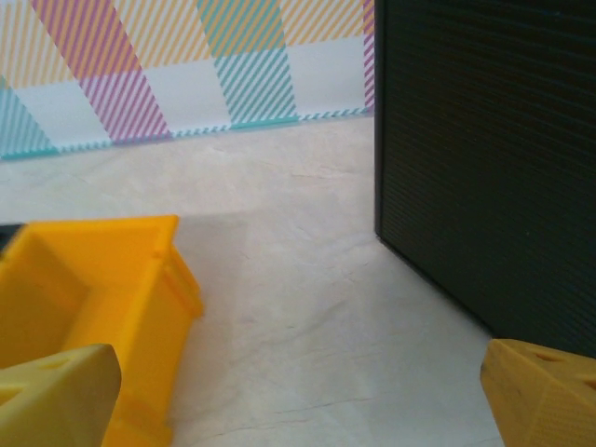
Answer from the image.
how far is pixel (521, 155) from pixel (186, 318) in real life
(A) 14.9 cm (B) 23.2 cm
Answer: B
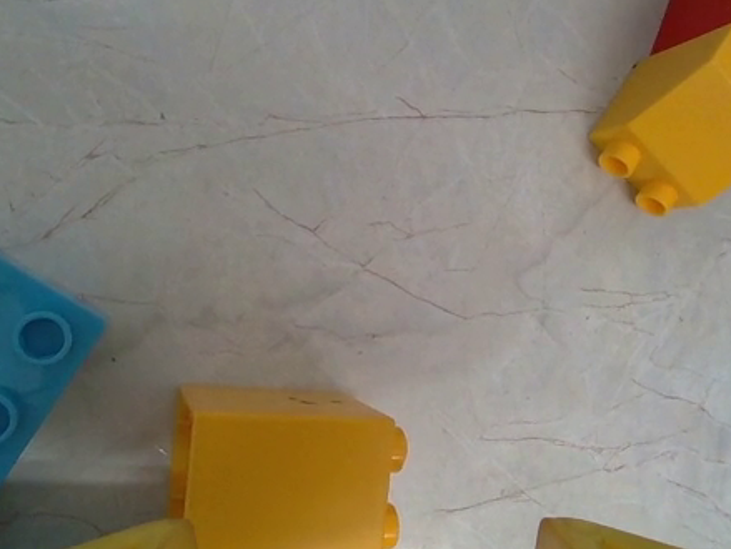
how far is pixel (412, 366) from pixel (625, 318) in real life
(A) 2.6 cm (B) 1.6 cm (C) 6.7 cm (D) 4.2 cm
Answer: C
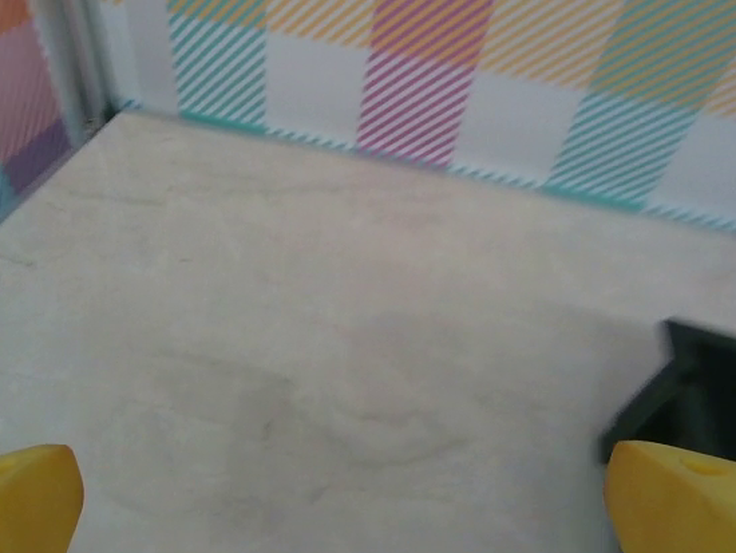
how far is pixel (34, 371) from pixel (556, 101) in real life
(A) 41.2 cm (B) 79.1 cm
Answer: A
